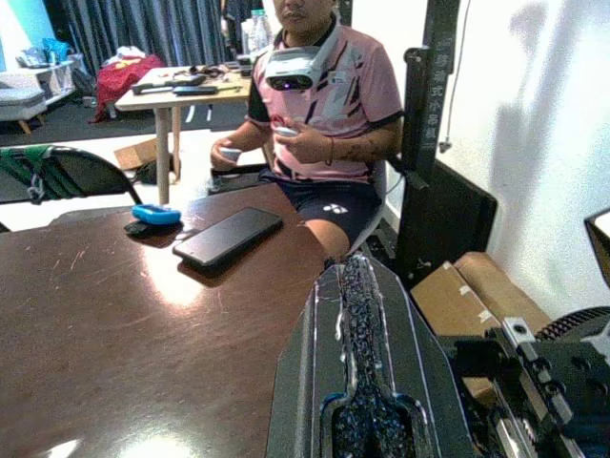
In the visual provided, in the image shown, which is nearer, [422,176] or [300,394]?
[300,394]

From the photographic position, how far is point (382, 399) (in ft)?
0.21

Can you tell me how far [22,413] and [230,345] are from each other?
0.18 m

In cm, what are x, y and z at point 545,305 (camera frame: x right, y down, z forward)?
(61.0, 20.2, 97.6)

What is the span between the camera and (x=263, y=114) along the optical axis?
1.16 m

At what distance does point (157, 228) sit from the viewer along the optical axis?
0.60 m

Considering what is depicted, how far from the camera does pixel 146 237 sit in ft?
1.90

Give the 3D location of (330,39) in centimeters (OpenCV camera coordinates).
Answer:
(6.0, -48.4, 99.1)

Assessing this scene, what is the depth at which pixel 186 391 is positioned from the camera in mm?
343

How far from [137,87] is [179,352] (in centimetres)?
136.3

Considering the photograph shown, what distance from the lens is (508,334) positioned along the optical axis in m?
0.17

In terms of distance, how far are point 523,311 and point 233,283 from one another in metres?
0.79

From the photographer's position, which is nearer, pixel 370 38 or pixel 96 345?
pixel 96 345

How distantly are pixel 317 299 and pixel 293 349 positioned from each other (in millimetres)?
15

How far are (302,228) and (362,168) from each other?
0.55 meters

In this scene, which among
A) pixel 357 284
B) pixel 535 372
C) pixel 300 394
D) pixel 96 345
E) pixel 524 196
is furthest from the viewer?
pixel 524 196

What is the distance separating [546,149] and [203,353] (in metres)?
0.94

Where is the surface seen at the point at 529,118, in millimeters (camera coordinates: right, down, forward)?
(572, -278, 984)

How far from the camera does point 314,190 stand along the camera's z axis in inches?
41.52

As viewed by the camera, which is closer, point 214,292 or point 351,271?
point 351,271

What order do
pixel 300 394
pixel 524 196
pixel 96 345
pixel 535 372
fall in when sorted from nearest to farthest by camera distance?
pixel 300 394 < pixel 535 372 < pixel 96 345 < pixel 524 196

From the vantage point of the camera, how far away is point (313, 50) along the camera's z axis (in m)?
0.99

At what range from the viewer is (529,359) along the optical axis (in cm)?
15.8
